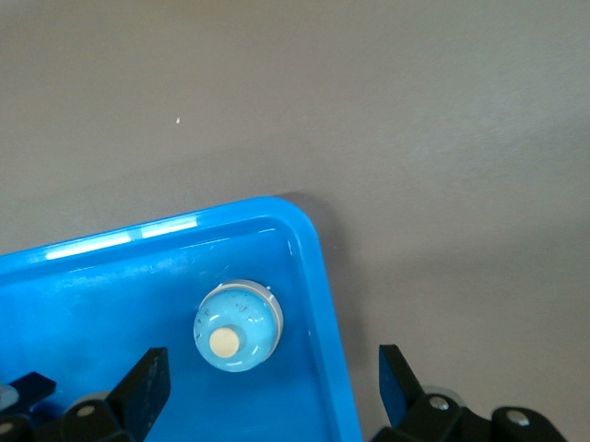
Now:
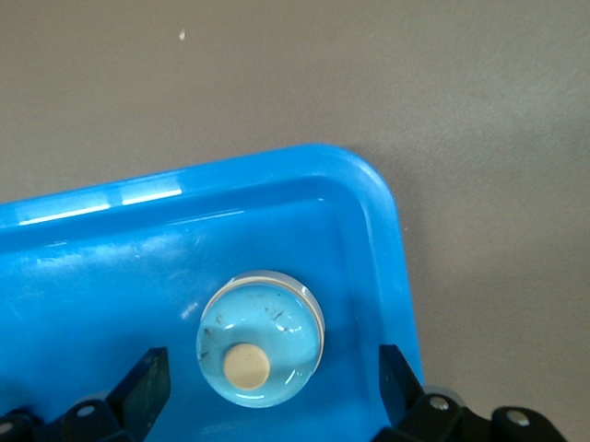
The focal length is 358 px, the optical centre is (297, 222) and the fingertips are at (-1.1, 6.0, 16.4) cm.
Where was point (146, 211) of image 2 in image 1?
[157, 242]
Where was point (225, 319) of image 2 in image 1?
[211, 313]
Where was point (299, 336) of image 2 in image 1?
[261, 322]
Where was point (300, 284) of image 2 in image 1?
[263, 287]
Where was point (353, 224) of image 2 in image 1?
[296, 247]
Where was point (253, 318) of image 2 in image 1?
[228, 311]
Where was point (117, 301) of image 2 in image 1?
[140, 304]
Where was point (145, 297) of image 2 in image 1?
[159, 301]
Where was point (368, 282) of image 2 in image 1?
[305, 287]
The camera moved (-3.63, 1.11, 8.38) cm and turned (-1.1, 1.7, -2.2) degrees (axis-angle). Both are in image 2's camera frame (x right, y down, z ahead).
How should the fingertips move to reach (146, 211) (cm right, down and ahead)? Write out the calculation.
In image 1: (157, 242)
Lens distortion: small
Without the rotation = (157, 242) rotated by (1.1, -1.7, 2.2) degrees = (144, 230)
Disparity in y = 230 − 211 = 19 px
Pixels from centre = 230 − 222 = 8 px
Depth = (focal length × move down − pixels from centre × move ahead) / disparity = (358 × 1.11 − 8 × 8.38) / 19 = (397.38 − 67.04) / 19 = 330.34 / 19 = 17.4 cm
Right of the camera = (x − centre x) × depth / focal length = (146 − 297) × 17.4 / 358 = -7.3 cm
Down from the camera = (y − centre y) × depth / focal length = (211 − 222) × 17.4 / 358 = -0.5 cm
Offset = (right, down, depth) − fingertips = (-7.3, -0.5, 17.4) − (-1.1, 6.0, 16.4) = (-6.2, -6.5, 1.0) cm
Is that point where the fingertips would close? no
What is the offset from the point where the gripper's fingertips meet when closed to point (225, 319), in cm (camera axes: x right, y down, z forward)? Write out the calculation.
In image 1: (211, 313)
Lens distortion: small
Without the rotation = (211, 313) rotated by (1.1, -1.7, 2.2) degrees = (197, 303)
Disparity in x = 197 − 225 = -28 px
Pixels from centre = 197 − 297 = -100 px
Depth = (focal length × move right − pixels from centre × move ahead) / disparity = (358 × (-3.63) − (-100) × 8.38) / (-28) = (-1299.54 − (-838)) / (-28) = -461.54 / (-28) = 16.5 cm
Right of the camera = (x − centre x) × depth / focal length = (225 − 297) × 16.5 / 358 = -3.3 cm
Down from the camera = (y − centre y) × depth / focal length = (319 − 222) × 16.5 / 358 = 4.5 cm
Offset = (right, down, depth) − fingertips = (-3.3, 4.5, 16.5) − (-1.1, 6.0, 16.4) = (-2.2, -1.5, 0.1) cm
Is that point where the fingertips would close? maybe
